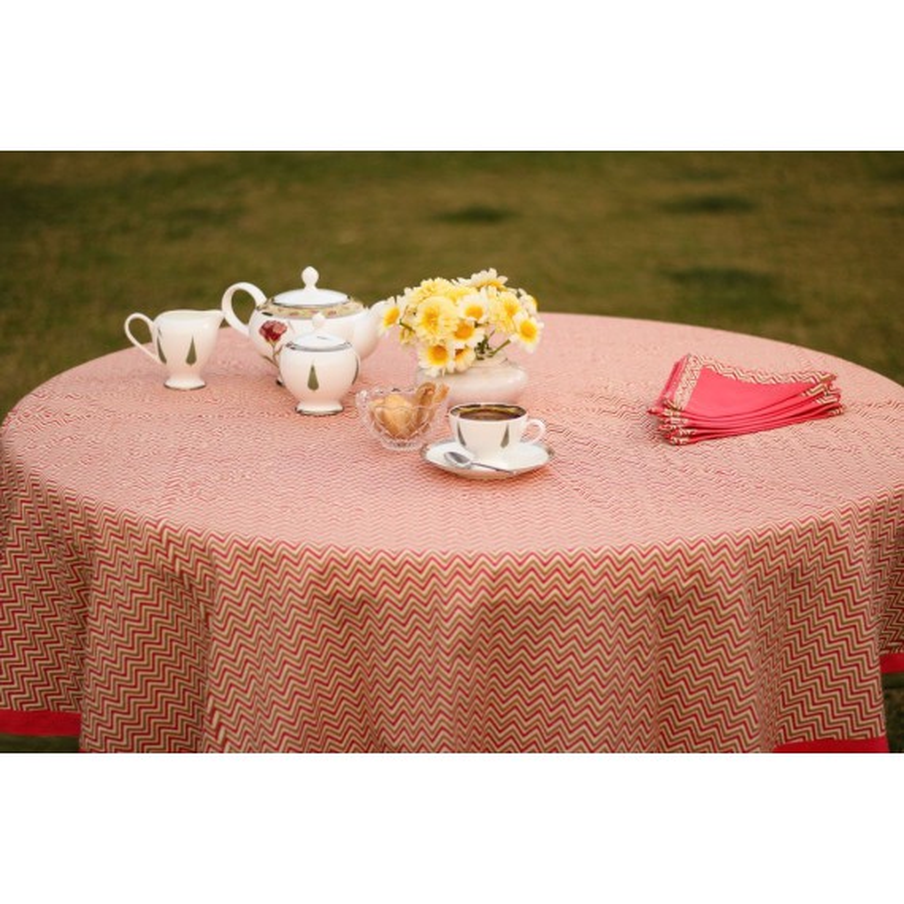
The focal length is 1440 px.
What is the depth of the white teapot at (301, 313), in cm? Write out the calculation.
Edge pixels: (220, 308), (384, 302)
Physical size ~ 35.5 cm
Size in the image = sqrt((384 - 220)**2 + (308 - 302)**2) = 164 px
Depth = focal length * physical size / size in the image = 1440 * 35.5 / 164 = 311.7 cm
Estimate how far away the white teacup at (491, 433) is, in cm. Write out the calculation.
Edge pixels: (449, 425), (546, 431)
Physical size ~ 17.2 cm
Size in the image = sqrt((546 - 449)**2 + (431 - 425)**2) = 97 px
Depth = focal length * physical size / size in the image = 1440 * 17.2 / 97 = 255.3 cm
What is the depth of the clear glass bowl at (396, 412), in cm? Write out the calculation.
Edge pixels: (356, 398), (446, 398)
Physical size ~ 17.0 cm
Size in the image = 446 - 356 = 90 px
Depth = focal length * physical size / size in the image = 1440 * 17.0 / 90 = 272.0 cm
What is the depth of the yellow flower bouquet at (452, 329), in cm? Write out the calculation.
Edge pixels: (399, 340), (532, 297)
Physical size ~ 27.7 cm
Size in the image = sqrt((532 - 399)**2 + (340 - 297)**2) = 140 px
Depth = focal length * physical size / size in the image = 1440 * 27.7 / 140 = 284.9 cm
